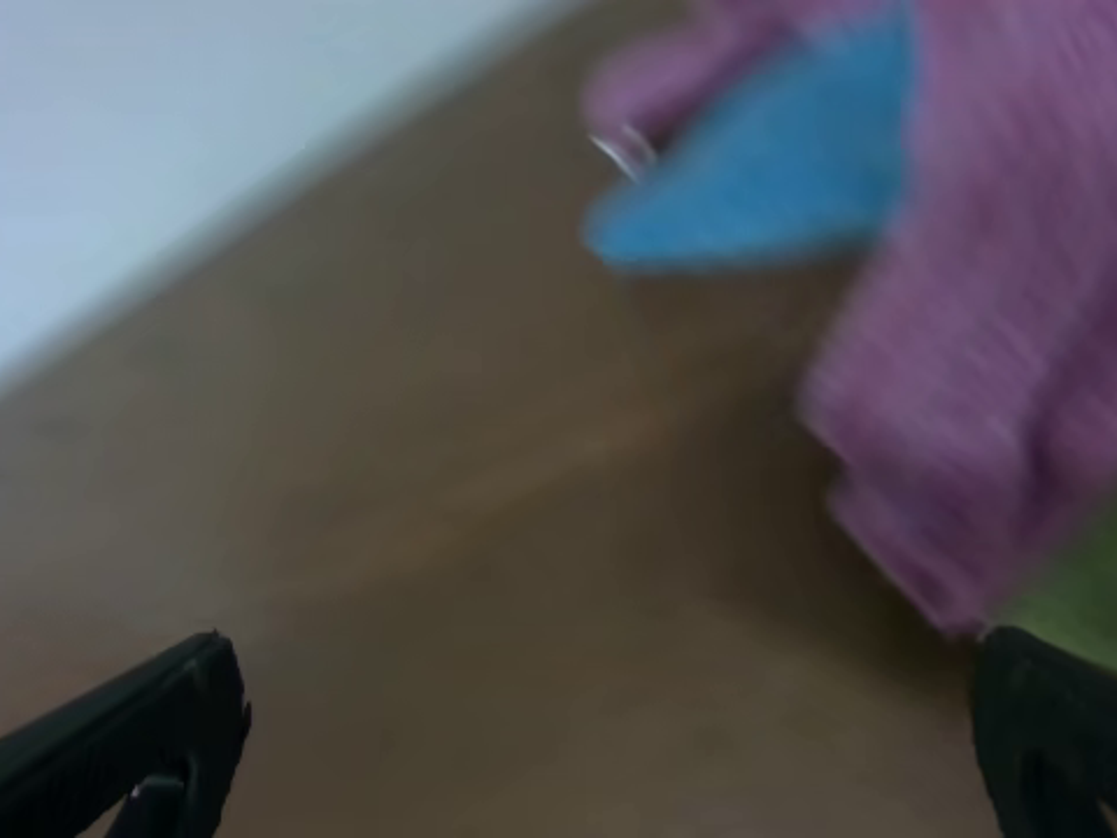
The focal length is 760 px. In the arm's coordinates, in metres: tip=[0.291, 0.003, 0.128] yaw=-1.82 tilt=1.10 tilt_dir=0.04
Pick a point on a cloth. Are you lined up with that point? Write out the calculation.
Cloth: at (776, 185)
Where the gripper would land if lowered straight down: (853, 813)
Gap right in the image ≈ 0.015 m, after correcting for the viewing angle (in raw pixels, the point is left of the landing spot)
Gap up in the image ≈ 0.213 m
Image right, in the arm's axes = (cos(yaw), sin(yaw)) = (cos(-1.82), sin(-1.82)) = (-0.247, -0.969)
Image up, in the arm's axes = (-sin(yaw), cos(yaw)) = (0.969, -0.247)
Move = gap right × image right + gap up × image up = 0.015 × (-0.247, -0.969) + 0.213 × (0.969, -0.247) = (0.203, -0.067) m
New position = tip + move = (0.291, 0.003) + (0.203, -0.067) = (0.494, -0.064) m
Distance to move = √(0.203² + (-0.067)²) = 0.214 m
Lined up (within 0.02 m)? 0.214 ≥ 0.02, so no
